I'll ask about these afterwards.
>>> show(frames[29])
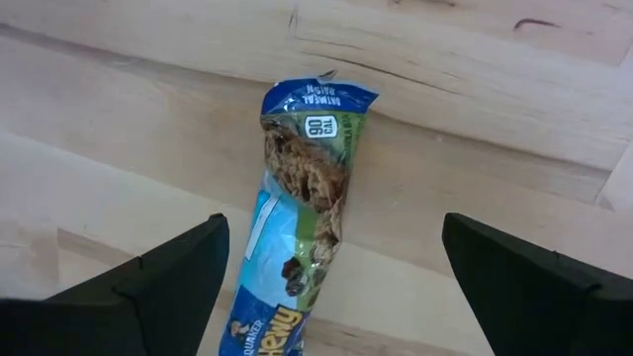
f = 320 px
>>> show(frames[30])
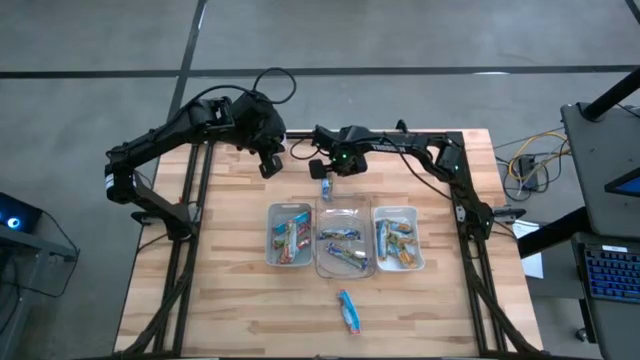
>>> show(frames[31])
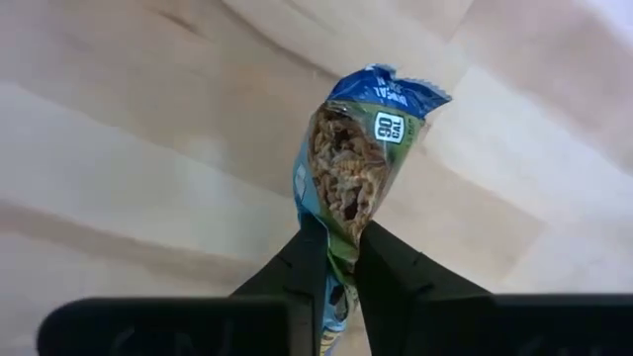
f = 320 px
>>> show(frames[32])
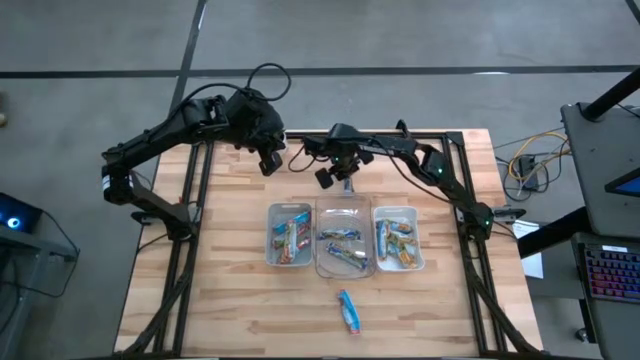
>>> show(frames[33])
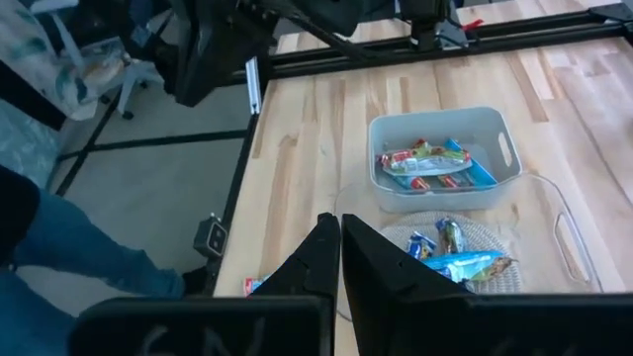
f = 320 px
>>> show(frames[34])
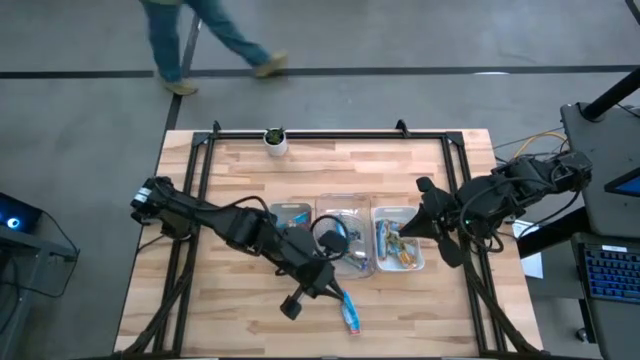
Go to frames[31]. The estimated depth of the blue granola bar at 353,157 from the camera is 8.9 cm.
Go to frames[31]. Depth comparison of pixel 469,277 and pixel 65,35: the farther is pixel 469,277.
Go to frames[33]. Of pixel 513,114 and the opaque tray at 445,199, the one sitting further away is pixel 513,114.
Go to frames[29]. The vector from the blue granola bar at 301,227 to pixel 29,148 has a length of 14.7 cm.
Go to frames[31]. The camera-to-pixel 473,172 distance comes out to 15.3 cm.
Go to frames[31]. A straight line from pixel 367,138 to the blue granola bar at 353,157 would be 0.6 cm long.
